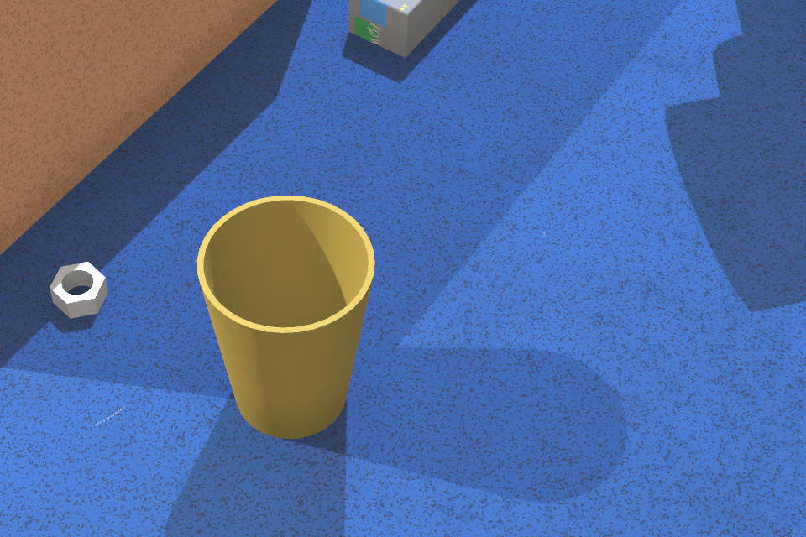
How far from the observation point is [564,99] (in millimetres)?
925

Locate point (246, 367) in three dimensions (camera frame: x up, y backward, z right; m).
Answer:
(-0.046, -0.710, -0.074)

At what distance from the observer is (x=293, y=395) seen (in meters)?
0.724

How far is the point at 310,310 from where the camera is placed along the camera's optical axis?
773 mm

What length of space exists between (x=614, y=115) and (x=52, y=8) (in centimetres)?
34.3

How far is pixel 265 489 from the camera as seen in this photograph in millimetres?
745

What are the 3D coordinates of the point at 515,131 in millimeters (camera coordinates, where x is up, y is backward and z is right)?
(83, -906, 68)

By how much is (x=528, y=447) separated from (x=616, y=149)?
220mm

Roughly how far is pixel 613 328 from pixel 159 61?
0.307 m

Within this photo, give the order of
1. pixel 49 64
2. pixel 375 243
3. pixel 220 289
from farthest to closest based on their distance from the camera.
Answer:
pixel 375 243
pixel 49 64
pixel 220 289

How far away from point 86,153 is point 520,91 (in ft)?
0.871

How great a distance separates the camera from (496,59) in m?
0.945

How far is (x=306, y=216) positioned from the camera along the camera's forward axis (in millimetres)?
729

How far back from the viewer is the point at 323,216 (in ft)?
2.378

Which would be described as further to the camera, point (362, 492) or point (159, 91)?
point (159, 91)

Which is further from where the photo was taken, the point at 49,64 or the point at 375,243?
the point at 375,243

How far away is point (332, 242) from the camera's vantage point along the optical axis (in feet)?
2.406
